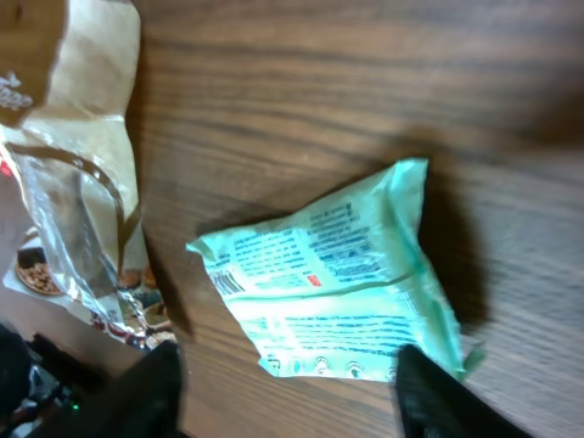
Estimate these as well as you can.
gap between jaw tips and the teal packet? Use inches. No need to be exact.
2
